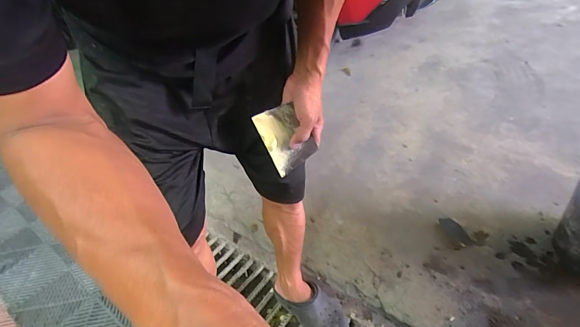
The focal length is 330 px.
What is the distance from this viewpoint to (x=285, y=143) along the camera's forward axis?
60.3 centimetres

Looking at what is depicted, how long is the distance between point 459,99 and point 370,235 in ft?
3.717

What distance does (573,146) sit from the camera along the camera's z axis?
4.676ft

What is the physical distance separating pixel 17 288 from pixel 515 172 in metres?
1.893

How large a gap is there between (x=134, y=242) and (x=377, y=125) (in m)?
1.658

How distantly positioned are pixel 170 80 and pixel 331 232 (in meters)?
0.824

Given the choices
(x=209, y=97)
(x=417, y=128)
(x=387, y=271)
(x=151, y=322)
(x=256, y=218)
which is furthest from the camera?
(x=417, y=128)

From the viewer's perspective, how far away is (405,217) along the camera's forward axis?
1.199m

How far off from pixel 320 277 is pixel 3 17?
3.321ft

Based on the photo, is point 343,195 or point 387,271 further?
point 343,195

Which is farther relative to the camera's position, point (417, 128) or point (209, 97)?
point (417, 128)

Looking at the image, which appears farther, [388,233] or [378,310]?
[388,233]

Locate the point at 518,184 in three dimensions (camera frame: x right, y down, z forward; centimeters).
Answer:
(87.6, 8.0, 127.6)

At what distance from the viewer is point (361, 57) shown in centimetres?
250.4

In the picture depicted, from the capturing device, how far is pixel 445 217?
116.1 centimetres

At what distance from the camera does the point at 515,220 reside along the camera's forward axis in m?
1.146

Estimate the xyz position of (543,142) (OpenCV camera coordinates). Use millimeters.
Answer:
(1132, -93, 1488)

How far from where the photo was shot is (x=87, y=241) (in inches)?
8.60

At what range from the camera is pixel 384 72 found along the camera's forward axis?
226.1 cm

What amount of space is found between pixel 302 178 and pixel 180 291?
0.536m

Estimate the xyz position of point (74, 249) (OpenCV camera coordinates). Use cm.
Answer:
(-14.2, 5.7, 21.9)

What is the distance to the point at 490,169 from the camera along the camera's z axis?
1.356 meters

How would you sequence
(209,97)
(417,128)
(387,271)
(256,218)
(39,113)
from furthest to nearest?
(417,128), (256,218), (387,271), (209,97), (39,113)
